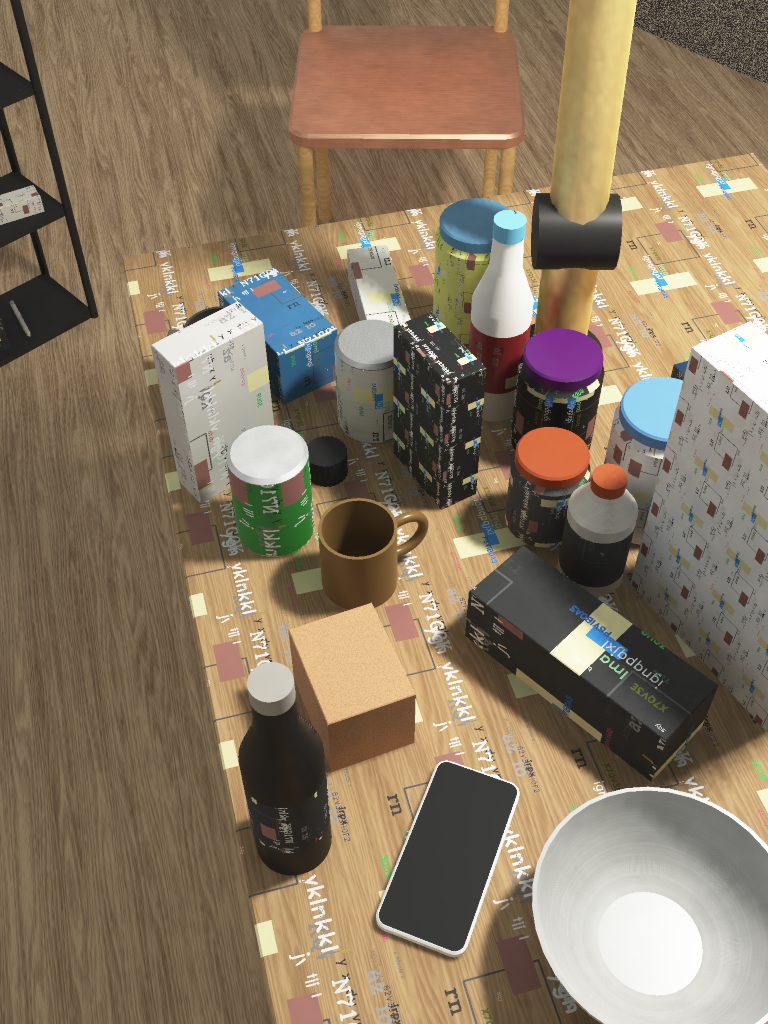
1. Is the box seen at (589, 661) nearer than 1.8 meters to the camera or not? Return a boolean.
true
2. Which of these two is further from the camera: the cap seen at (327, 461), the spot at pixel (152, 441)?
The spot at pixel (152, 441) is further.
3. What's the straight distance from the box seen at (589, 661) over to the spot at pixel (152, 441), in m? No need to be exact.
About 1.5 meters apart.
